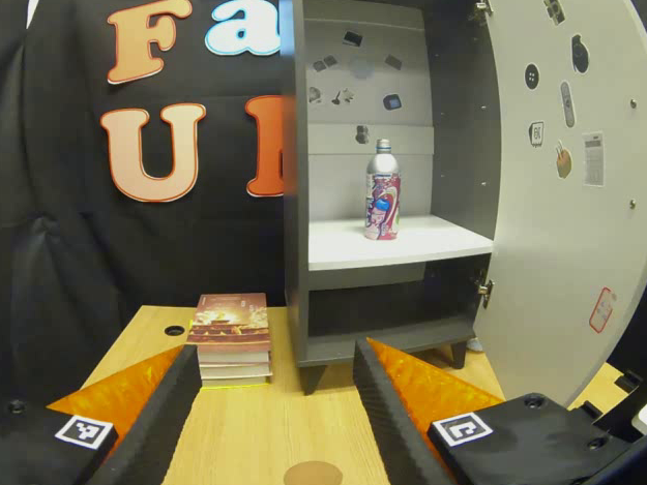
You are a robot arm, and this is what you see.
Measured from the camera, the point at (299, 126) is 41.8 cm away.
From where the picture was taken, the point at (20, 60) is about 53.9 cm away.
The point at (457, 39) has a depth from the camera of 55.9 cm.
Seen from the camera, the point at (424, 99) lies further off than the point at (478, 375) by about 9.9 cm.
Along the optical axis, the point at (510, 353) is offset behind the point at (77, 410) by 41.2 cm.
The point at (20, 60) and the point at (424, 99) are 124.0 cm apart.
